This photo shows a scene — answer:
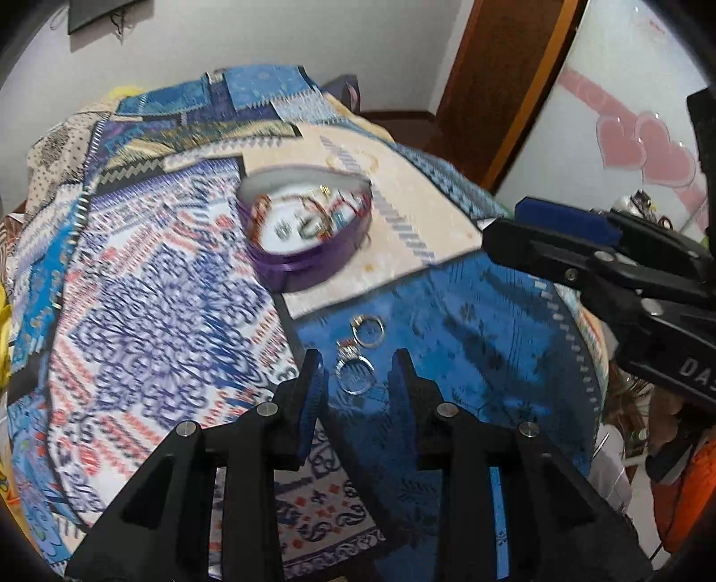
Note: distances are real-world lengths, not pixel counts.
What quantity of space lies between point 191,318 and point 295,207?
0.103 meters

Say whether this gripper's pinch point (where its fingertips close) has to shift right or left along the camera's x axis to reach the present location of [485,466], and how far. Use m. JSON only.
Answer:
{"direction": "right", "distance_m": 0.031}

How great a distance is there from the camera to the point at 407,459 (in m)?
0.116

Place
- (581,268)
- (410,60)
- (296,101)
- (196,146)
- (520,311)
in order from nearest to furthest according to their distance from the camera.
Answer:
(581,268) < (520,311) < (196,146) < (296,101) < (410,60)

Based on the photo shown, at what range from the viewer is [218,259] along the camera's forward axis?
175 mm

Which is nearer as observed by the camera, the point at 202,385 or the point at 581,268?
the point at 581,268

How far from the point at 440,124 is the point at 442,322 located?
216.2 cm

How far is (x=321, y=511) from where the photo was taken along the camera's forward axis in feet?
0.312

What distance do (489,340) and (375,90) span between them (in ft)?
6.151

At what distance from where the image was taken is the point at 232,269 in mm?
172

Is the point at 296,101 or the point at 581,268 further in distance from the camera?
the point at 296,101

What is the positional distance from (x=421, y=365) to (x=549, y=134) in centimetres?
111.7

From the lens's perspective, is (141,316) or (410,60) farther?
(410,60)

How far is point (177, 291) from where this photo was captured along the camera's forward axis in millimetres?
152

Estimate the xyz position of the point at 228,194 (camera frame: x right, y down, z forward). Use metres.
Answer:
(-0.115, -0.084, 0.214)

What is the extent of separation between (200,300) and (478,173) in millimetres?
1792

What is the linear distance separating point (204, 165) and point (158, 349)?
0.596ft

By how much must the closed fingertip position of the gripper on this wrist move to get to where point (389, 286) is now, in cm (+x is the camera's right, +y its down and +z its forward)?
(1.9, -3.6, 4.3)

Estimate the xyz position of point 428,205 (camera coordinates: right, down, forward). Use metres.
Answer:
(0.060, -0.072, 0.225)

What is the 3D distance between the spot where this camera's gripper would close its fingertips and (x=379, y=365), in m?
0.021

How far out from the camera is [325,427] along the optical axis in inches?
4.90

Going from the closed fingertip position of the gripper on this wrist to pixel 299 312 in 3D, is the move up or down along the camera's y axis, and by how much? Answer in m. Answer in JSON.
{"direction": "up", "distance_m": 0.021}

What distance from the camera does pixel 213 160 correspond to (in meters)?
0.222

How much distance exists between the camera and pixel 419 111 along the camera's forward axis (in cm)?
181.0

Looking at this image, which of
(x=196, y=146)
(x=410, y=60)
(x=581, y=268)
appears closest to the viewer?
(x=581, y=268)

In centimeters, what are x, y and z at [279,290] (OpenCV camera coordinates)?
(-4.9, 0.1, 16.5)

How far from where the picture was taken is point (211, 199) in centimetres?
20.5
